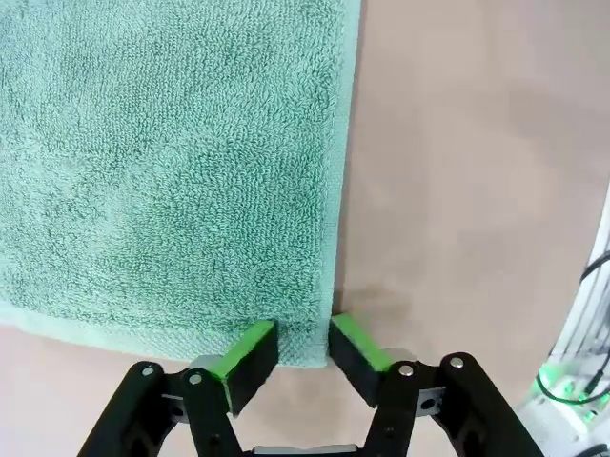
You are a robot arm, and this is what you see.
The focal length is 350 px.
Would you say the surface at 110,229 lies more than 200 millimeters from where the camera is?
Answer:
No.
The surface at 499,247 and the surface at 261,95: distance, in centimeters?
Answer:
11.7 centimeters.
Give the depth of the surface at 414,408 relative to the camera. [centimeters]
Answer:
8.5 centimeters.
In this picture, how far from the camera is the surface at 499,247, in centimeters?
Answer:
13.6 centimeters.
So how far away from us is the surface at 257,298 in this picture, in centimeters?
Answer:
14.1 centimeters.
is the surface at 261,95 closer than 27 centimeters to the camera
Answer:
Yes.
